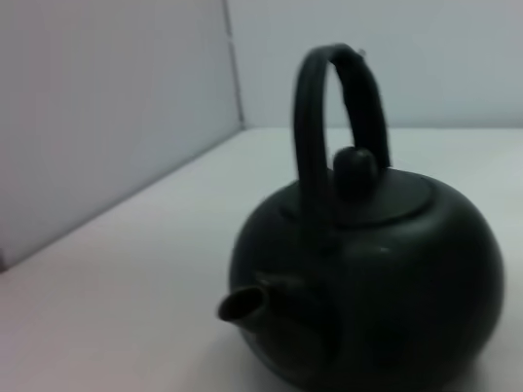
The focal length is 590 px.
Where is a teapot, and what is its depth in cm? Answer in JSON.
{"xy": [366, 273], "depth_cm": 23.5}
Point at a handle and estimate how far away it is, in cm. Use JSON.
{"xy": [360, 91], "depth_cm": 29.0}
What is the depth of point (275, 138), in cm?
72.0
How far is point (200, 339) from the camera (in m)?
0.334
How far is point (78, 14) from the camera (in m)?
0.500
